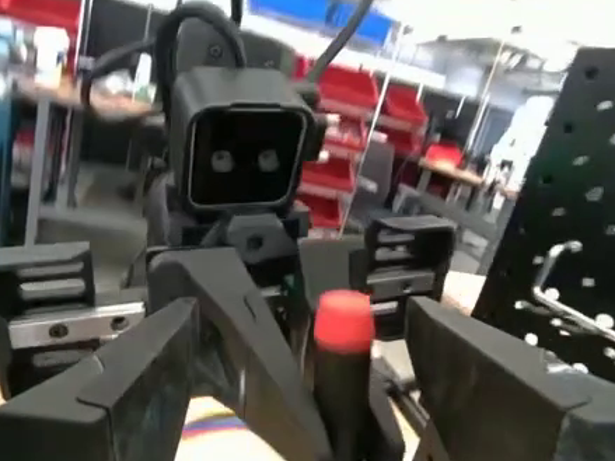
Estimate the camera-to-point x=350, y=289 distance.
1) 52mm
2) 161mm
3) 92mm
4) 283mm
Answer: 2) 161mm
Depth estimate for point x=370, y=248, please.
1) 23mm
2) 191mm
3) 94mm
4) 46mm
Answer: 2) 191mm
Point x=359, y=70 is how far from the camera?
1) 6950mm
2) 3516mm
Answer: 2) 3516mm
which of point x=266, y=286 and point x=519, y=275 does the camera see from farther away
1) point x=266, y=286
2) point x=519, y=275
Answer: 2) point x=519, y=275
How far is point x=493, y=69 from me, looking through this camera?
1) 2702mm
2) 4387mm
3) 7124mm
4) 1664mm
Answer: 2) 4387mm
